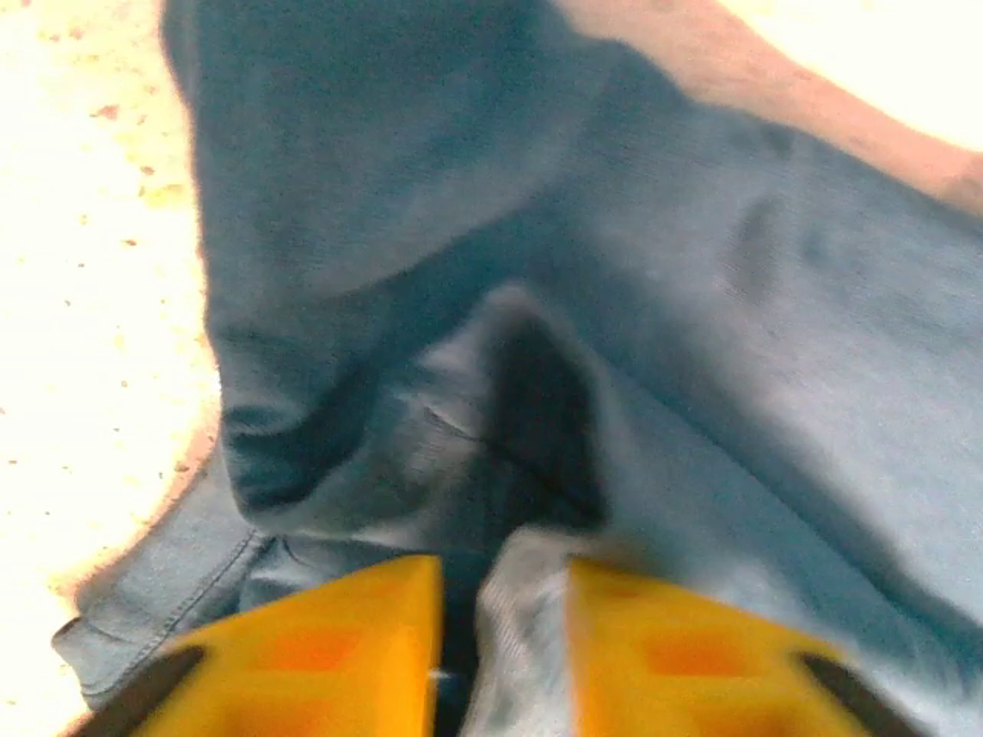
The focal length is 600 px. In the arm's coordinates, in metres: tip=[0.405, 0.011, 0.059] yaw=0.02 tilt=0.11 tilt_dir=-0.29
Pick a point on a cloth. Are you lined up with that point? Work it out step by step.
Cloth: pixel (527, 287)
Spot straight below the gripper: (482, 456)
Gap right in the image ≈ 0.009 m
Gap up in the image ≈ 0.035 m
Image right, in the arm's axes = (cos(yaw), sin(yaw)) = (cos(0.02), sin(0.02)) = (1.000, 0.020)
Image up, in the arm's axes = (-sin(yaw), cos(yaw)) = (-0.020, 1.000)
Move = gap right × image right + gap up × image up = 0.009 × (1.000, 0.020) + 0.035 × (-0.020, 1.000) = (0.008, 0.035) m
Target = tip + move = (0.405, 0.011) + (0.008, 0.035) = (0.413, 0.046) m
Distance to move = √(0.008² + 0.035²) = 0.036 m
Lined up (within 0.02 m)? 0.036 ≥ 0.02, so no
